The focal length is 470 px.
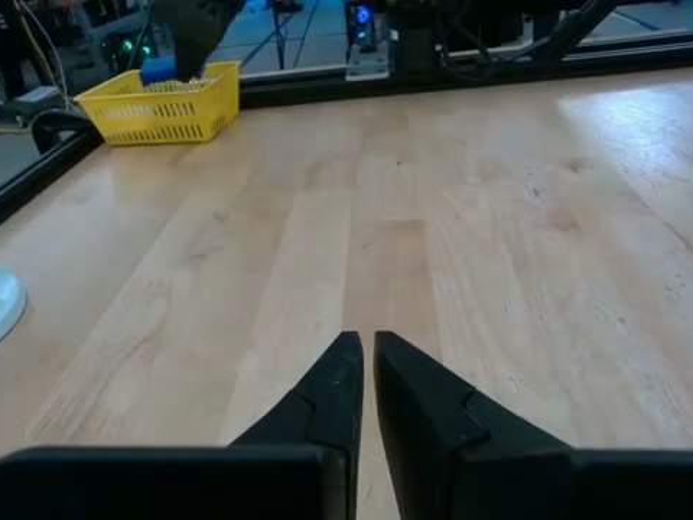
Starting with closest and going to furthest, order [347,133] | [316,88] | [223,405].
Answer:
1. [223,405]
2. [347,133]
3. [316,88]

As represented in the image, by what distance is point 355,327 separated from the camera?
23.7 cm

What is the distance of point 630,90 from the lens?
18.82 inches

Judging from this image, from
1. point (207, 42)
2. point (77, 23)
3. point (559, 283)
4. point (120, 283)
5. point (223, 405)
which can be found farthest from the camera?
point (77, 23)

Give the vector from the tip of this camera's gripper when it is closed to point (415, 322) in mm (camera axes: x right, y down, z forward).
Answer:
(30, 11, 126)

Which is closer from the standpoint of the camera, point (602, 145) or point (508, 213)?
point (508, 213)

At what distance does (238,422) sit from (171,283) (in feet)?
0.395

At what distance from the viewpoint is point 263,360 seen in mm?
224

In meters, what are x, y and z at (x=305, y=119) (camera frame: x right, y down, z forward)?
(-0.046, -0.154, 0.511)

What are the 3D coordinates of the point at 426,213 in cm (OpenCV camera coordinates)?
(5.4, -3.2, 32.3)

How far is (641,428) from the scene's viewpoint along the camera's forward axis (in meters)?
0.179

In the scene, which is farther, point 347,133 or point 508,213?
point 347,133

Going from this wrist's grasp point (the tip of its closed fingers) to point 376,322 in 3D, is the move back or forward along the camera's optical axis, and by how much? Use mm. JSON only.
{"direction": "forward", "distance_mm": 128}

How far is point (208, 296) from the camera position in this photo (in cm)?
26.9

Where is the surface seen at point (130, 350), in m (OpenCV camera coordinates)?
(-0.113, 0.047, 0.237)

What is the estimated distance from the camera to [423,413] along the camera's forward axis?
70 millimetres

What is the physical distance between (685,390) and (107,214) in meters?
0.384

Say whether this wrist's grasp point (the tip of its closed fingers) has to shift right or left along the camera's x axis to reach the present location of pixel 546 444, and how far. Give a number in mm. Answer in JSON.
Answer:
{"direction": "right", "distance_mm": 21}

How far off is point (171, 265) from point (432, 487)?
26.7 centimetres

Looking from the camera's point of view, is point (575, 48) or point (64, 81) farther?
point (64, 81)

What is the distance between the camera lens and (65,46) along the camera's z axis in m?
3.398

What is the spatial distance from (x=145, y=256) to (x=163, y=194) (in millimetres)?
96

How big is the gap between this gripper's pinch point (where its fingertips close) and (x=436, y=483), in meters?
0.046

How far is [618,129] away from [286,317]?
0.333 metres

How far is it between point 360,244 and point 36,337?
196 millimetres

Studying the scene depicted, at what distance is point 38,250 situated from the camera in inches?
13.03

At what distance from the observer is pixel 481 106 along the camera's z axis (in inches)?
19.13
